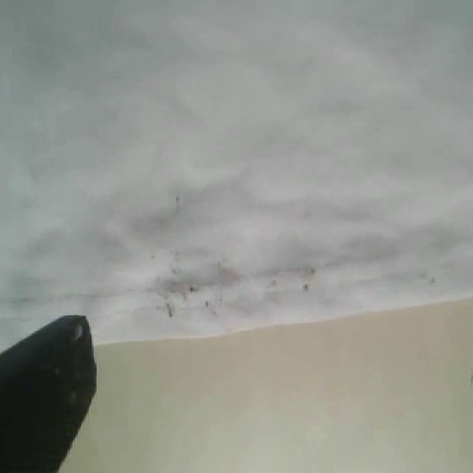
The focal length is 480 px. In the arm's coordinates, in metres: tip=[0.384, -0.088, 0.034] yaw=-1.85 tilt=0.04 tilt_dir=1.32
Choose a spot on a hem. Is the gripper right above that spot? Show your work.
Hem: at (297, 320)
Where the gripper would land: (288, 263)
Offset right in the image ≈ 0.003 m
Offset up in the image ≈ -0.022 m
Image right, in the arm's axes = (cos(yaw), sin(yaw)) = (cos(-1.85), sin(-1.85)) = (-0.276, -0.961)
Image up, in the arm's axes = (-sin(yaw), cos(yaw)) = (0.961, -0.276)
Move = offset right × image right + offset up × image up = 0.003 × (-0.276, -0.961) + (-0.022) × (0.961, -0.276) = (-0.022, 0.003) m
Goal = tip + move = (0.384, -0.088) + (-0.022, 0.003) = (0.362, -0.085) m
Distance to move = √((-0.022)² + 0.003²) = 0.022 m
Lined up (within 0.02 m)? 0.022 ≥ 0.02, so no
